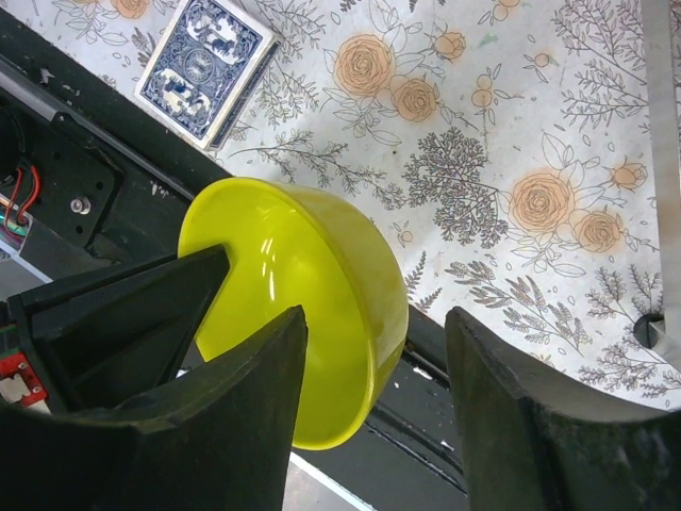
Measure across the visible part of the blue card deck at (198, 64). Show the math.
Physical span ~ 6.8 cm
Edge pixels: (160, 42), (249, 95)
Span in the image = sqrt((249 - 160)**2 + (95 - 42)**2) = 104 px
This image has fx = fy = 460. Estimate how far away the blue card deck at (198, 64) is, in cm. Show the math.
Depth = focal length * physical span / span in the image = 460 * 6.8 / 104 = 30.1 cm
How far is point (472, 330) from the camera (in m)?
0.118
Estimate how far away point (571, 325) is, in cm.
31.2
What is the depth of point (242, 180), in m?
0.165
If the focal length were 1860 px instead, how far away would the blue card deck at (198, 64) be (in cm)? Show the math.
Depth = focal length * physical span / span in the image = 1860 * 6.8 / 104 = 121.6 cm
